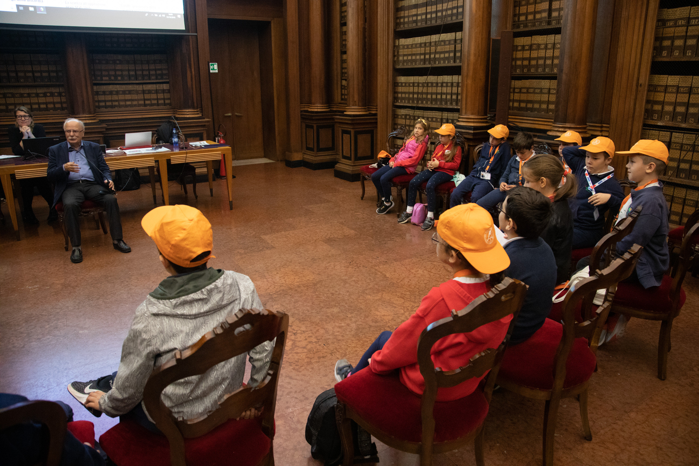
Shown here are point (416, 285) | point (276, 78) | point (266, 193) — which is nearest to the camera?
point (416, 285)

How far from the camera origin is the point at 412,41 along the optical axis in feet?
20.5

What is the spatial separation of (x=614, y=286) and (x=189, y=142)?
5.31m

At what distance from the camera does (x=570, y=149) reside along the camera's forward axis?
3.87m

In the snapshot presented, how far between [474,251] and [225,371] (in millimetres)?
849

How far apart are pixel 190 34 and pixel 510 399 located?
21.9 feet

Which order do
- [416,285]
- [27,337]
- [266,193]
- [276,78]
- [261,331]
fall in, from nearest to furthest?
[261,331], [27,337], [416,285], [266,193], [276,78]

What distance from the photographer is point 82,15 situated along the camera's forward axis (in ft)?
21.3

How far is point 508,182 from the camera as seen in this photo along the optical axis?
14.5ft

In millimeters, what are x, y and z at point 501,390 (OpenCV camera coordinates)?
(730, 756, 2445)

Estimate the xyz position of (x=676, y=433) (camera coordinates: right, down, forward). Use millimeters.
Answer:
(1381, 850, 2150)

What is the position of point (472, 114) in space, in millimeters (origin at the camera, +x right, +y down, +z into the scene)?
(1295, -1249, 5367)

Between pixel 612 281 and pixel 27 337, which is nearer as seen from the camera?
pixel 612 281

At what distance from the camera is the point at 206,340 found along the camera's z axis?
1206mm

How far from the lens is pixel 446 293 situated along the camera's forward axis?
157 centimetres

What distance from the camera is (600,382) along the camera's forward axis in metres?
2.53

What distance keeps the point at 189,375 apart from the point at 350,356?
5.33 feet

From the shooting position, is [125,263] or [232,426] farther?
[125,263]

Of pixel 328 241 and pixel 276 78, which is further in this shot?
pixel 276 78

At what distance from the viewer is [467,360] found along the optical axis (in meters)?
1.60

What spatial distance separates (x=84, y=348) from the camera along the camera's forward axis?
114 inches

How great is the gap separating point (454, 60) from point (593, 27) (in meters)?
1.71

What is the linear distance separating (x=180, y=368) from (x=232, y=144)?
7.96 m
